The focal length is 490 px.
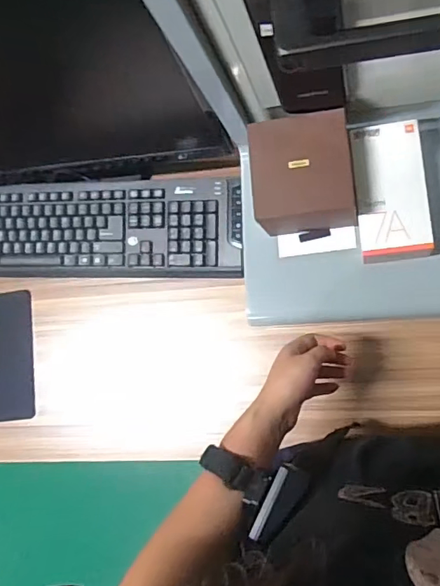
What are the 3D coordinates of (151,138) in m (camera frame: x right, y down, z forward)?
(-0.135, -0.318, 1.032)

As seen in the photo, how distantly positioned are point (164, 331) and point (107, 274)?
37.2 centimetres

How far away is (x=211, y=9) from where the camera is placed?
0.43 metres

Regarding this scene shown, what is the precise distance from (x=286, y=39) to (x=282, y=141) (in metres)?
0.18

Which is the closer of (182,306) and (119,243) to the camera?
(119,243)

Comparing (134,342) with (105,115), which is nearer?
(105,115)

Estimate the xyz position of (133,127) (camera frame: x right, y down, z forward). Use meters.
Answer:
(-0.166, -0.332, 1.010)

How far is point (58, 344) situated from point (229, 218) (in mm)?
502

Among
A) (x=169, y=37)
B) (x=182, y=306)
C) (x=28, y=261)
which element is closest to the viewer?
(x=169, y=37)

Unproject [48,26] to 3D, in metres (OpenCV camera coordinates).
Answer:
(-0.280, -0.447, 0.865)

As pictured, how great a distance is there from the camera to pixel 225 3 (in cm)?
41.8

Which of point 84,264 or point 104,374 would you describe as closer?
point 84,264

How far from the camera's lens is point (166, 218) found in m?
0.72

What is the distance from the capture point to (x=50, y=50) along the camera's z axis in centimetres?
87.4

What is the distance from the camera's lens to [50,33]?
87.1 centimetres

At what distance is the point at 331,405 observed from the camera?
633mm

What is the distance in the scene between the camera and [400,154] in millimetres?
542

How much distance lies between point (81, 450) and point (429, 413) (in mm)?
746

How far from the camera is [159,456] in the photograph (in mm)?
1156

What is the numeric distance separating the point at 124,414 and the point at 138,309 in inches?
9.42

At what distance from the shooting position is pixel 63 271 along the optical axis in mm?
786

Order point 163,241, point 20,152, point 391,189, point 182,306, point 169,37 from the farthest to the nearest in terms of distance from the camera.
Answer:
point 182,306 > point 20,152 > point 163,241 > point 391,189 > point 169,37

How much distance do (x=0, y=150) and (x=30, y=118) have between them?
0.07m
